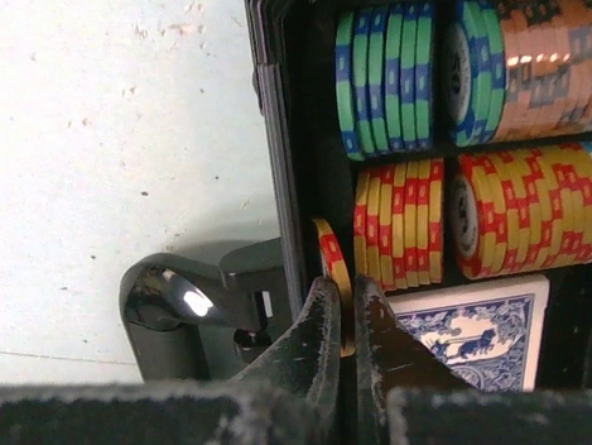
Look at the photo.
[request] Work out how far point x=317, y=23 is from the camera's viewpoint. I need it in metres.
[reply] Approx. 0.126 m.
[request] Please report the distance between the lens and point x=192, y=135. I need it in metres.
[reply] Approx. 0.178 m.
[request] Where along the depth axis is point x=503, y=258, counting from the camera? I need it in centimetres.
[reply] Approx. 15.2 cm.
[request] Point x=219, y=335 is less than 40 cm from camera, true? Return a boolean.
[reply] True
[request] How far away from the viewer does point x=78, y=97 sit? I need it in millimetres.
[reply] Approx. 171 mm.
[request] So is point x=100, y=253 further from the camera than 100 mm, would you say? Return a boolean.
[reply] True
